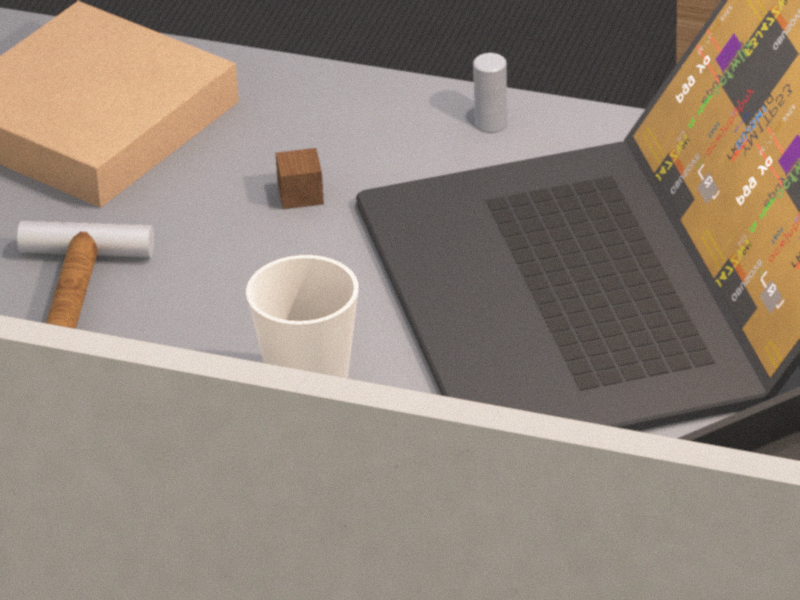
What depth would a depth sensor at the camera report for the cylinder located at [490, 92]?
3.10 metres.
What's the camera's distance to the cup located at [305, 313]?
2.87 metres.
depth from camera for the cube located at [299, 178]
3.04 metres.
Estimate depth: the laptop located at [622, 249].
2.97 metres.
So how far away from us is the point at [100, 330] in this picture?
2.93 metres.
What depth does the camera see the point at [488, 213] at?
3.02 metres.
